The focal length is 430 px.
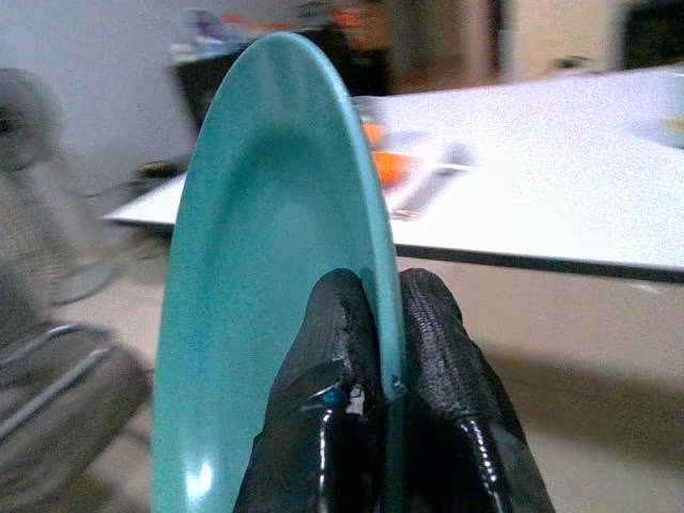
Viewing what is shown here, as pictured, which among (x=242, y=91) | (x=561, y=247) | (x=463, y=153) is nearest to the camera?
(x=242, y=91)

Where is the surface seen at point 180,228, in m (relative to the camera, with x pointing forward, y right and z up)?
(0.205, -0.076, 0.011)

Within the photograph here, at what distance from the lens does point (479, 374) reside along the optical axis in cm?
6.3

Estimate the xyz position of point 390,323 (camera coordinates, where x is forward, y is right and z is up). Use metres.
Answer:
(0.067, 0.008, -0.011)

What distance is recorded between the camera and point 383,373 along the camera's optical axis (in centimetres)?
6.5

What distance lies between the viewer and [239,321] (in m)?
0.190

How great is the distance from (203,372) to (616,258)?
1.141ft

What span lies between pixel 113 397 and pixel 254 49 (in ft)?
3.008

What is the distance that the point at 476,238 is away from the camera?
1.457ft

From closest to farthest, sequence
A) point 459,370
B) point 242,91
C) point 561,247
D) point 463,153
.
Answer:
point 459,370 < point 242,91 < point 561,247 < point 463,153

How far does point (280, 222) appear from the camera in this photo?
16.0 cm

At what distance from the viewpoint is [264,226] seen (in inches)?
6.76

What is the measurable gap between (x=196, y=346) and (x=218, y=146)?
0.327 feet

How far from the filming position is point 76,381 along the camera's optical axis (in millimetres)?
839

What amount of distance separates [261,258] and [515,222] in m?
0.358

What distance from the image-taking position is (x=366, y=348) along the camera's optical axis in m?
0.068

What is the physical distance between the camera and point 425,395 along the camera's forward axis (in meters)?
0.062

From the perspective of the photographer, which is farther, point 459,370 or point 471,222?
point 471,222

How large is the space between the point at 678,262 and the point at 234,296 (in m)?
0.361

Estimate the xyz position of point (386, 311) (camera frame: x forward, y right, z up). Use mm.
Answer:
(68, 7, -10)

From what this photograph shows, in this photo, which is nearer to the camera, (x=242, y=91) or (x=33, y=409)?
(x=242, y=91)
